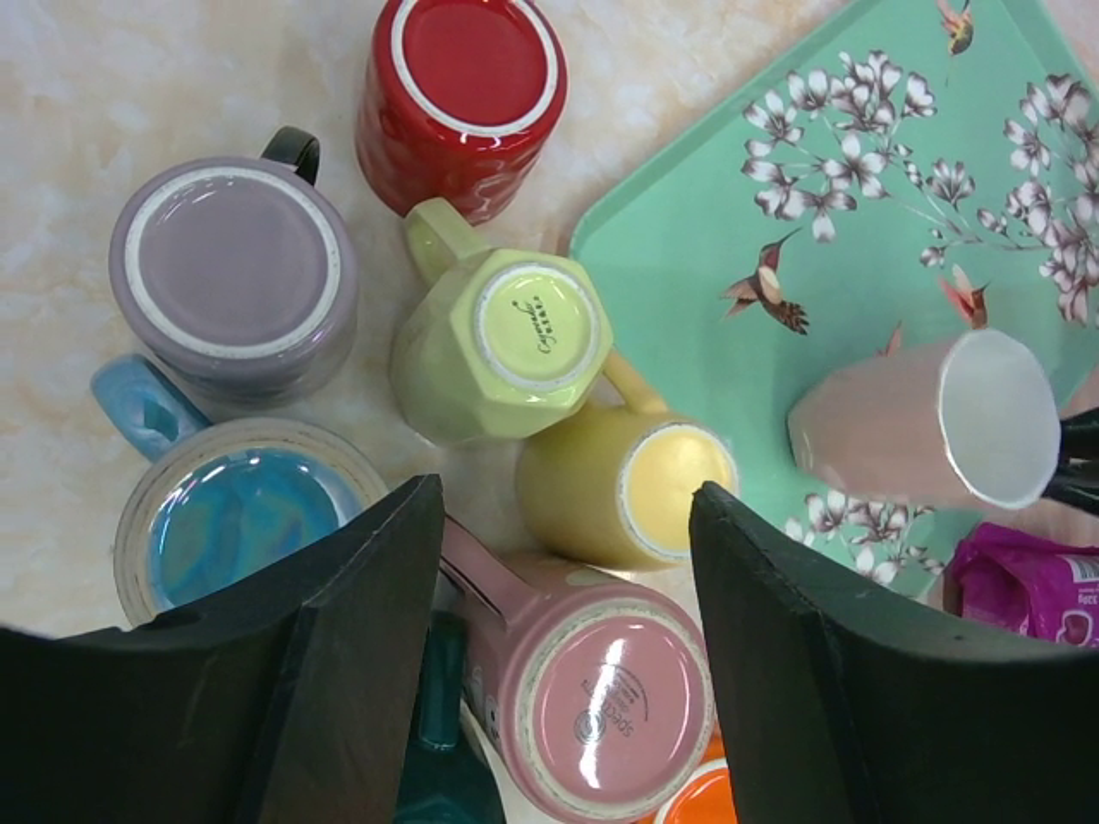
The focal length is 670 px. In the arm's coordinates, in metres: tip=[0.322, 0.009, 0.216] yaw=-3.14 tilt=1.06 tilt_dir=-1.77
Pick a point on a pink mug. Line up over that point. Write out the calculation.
Pink mug: at (589, 694)
Going straight down, the gripper lands at: (436, 509)
Offset right in the picture: about 0.041 m
Offset up in the picture: about -0.066 m
Picture right, in the arm's axes = (cos(yaw), sin(yaw)) = (cos(-3.14), sin(-3.14)) = (-1.000, -0.002)
Picture up, in the arm's axes = (-sin(yaw), cos(yaw)) = (0.002, -1.000)
Move = offset right * picture right + offset up * picture up = 0.041 * (-1.000, -0.002) + (-0.066) * (0.002, -1.000) = (-0.041, 0.066) m
New position = tip + move = (0.322, 0.009) + (-0.041, 0.066) = (0.281, 0.075) m
Distance to move = sqrt((-0.041)^2 + 0.066^2) = 0.078 m
Lined up before the move (within 0.02 m)? 0.078 >= 0.02, so no
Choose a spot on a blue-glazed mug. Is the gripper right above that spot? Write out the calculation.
Blue-glazed mug: at (237, 493)
Going straight down, the gripper lands at: (436, 509)
Offset right in the picture: about -0.077 m
Offset up in the picture: about 0.003 m
Picture right, in the arm's axes = (cos(yaw), sin(yaw)) = (cos(-3.14), sin(-3.14)) = (-1.000, -0.002)
Picture up, in the arm's axes = (-sin(yaw), cos(yaw)) = (0.002, -1.000)
Move = offset right * picture right + offset up * picture up = -0.077 * (-1.000, -0.002) + 0.003 * (0.002, -1.000) = (0.077, -0.003) m
New position = tip + move = (0.322, 0.009) + (0.077, -0.003) = (0.399, 0.006) m
Distance to move = sqrt(0.077^2 + (-0.003)^2) = 0.077 m
Lined up (within 0.02 m)? 0.077 >= 0.02, so no
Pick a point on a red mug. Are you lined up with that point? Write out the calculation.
Red mug: at (464, 98)
Going straight down, the gripper lands at: (436, 509)
Offset right in the picture: about -0.007 m, after correcting for the viewing angle (in raw pixels, the point is right of the landing spot)
Offset up in the picture: about 0.164 m
Picture right, in the arm's axes = (cos(yaw), sin(yaw)) = (cos(-3.14), sin(-3.14)) = (-1.000, -0.002)
Picture up, in the arm's axes = (-sin(yaw), cos(yaw)) = (0.002, -1.000)
Move = offset right * picture right + offset up * picture up = -0.007 * (-1.000, -0.002) + 0.164 * (0.002, -1.000) = (0.007, -0.164) m
New position = tip + move = (0.322, 0.009) + (0.007, -0.164) = (0.329, -0.155) m
Distance to move = sqrt(0.007^2 + (-0.164)^2) = 0.164 m
Lined up (within 0.02 m)? 0.164 >= 0.02, so no
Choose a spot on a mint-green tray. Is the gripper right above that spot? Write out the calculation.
Mint-green tray: at (871, 141)
Going straight down, the gripper lands at: (436, 509)
Offset right in the picture: about 0.279 m
Offset up in the picture: about 0.245 m
Picture right, in the arm's axes = (cos(yaw), sin(yaw)) = (cos(-3.14), sin(-3.14)) = (-1.000, -0.002)
Picture up, in the arm's axes = (-sin(yaw), cos(yaw)) = (0.002, -1.000)
Move = offset right * picture right + offset up * picture up = 0.279 * (-1.000, -0.002) + 0.245 * (0.002, -1.000) = (-0.279, -0.246) m
New position = tip + move = (0.322, 0.009) + (-0.279, -0.246) = (0.043, -0.237) m
Distance to move = sqrt((-0.279)^2 + (-0.246)^2) = 0.372 m
Lined up (within 0.02 m)? 0.372 >= 0.02, so no
